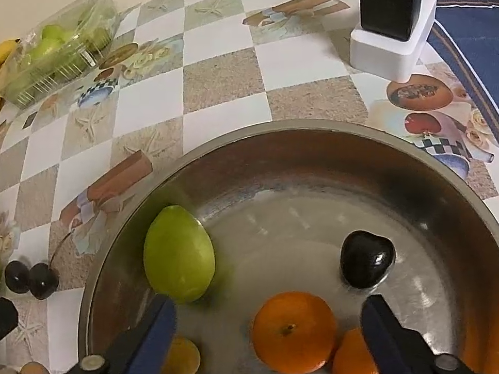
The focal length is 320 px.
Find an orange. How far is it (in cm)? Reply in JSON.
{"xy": [294, 327], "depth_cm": 12.9}
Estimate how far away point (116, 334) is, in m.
0.161
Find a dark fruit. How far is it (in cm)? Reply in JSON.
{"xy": [366, 255], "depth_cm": 14.6}
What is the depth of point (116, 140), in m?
0.238
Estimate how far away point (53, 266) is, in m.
0.208
